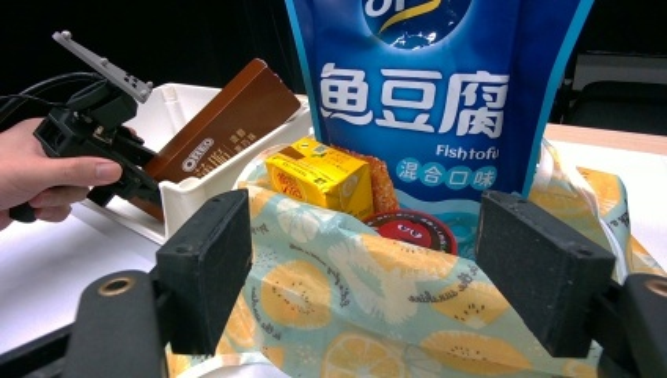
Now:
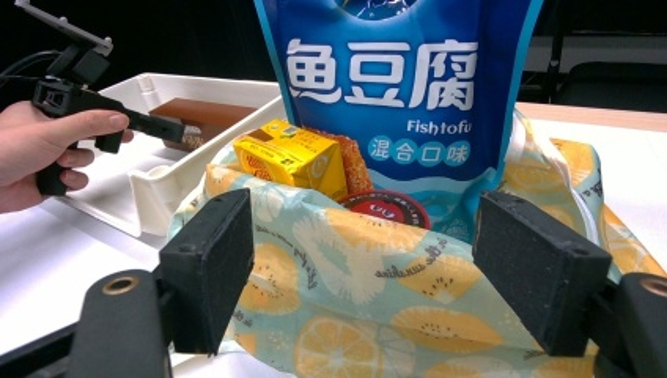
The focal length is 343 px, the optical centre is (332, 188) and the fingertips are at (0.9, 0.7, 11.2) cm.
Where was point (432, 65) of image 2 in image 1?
[464, 94]
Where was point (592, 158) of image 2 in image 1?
[618, 188]
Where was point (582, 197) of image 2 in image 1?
[610, 227]
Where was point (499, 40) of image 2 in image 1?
[530, 74]
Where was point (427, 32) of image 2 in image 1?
[459, 62]
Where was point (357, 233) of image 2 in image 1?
[392, 259]
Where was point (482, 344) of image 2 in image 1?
[509, 367]
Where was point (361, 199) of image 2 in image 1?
[388, 218]
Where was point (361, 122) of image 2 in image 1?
[390, 144]
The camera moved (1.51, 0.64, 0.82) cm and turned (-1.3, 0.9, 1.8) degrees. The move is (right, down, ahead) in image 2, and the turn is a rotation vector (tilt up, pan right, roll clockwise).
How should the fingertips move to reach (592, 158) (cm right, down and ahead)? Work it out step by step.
Same point in image 1: (618, 188)
Lens distortion: small
Without the rotation = (618, 188) rotated by (1.3, -0.9, -1.8) degrees = (609, 171)
Parallax in x = 609 - 592 = 17 px
Pixels from centre = 609 - 332 = 277 px
Depth = (focal length * move right - pixels from centre * move ahead) / parallax = (343 * 1.51 - 277 * 0.82) / 17 = (517.93 - 227.14) / 17 = 290.79 / 17 = 17.1 cm
Right of the camera = (x - centre x) * depth / focal length = (592 - 332) * 17.1 / 343 = 13.0 cm
Down from the camera = (y - centre y) * depth / focal length = (158 - 188) * 17.1 / 343 = -1.5 cm
Offset = (right, down, depth) - fingertips = (13.0, -1.5, 17.1) - (0.9, 0.7, 11.2) = (12.1, -2.2, 5.9) cm
Between the fingers? no
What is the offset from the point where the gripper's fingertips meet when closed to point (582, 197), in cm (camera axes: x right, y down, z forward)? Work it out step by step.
Same point in image 1: (610, 227)
Lens distortion: small
Without the rotation = (610, 227) rotated by (1.3, -0.9, -1.8) degrees = (602, 210)
Parallax in x = 602 - 582 = 20 px
Pixels from centre = 602 - 332 = 270 px
Depth = (focal length * move right - pixels from centre * move ahead) / parallax = (343 * 1.51 - 270 * 0.82) / 20 = (517.93 - 221.4) / 20 = 296.53 / 20 = 14.8 cm
Right of the camera = (x - centre x) * depth / focal length = (582 - 332) * 14.8 / 343 = 10.8 cm
Down from the camera = (y - centre y) * depth / focal length = (197 - 188) * 14.8 / 343 = 0.4 cm
Offset = (right, down, depth) - fingertips = (10.8, 0.4, 14.8) - (0.9, 0.7, 11.2) = (9.9, -0.3, 3.6) cm
Between the fingers? no
